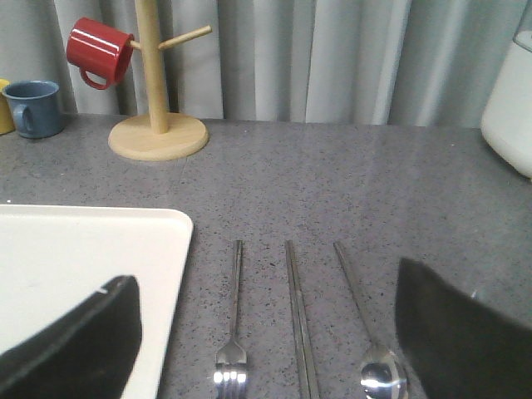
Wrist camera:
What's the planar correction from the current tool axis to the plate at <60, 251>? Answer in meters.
left 0.213 m / down 0.136 m
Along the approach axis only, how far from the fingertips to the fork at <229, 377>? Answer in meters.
0.145 m
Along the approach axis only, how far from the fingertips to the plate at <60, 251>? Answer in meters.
0.274 m
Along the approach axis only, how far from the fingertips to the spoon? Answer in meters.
0.155 m
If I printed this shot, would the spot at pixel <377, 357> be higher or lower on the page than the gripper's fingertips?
lower
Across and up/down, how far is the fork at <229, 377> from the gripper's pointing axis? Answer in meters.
left 0.030 m / down 0.173 m
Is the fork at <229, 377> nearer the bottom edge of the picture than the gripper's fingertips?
yes
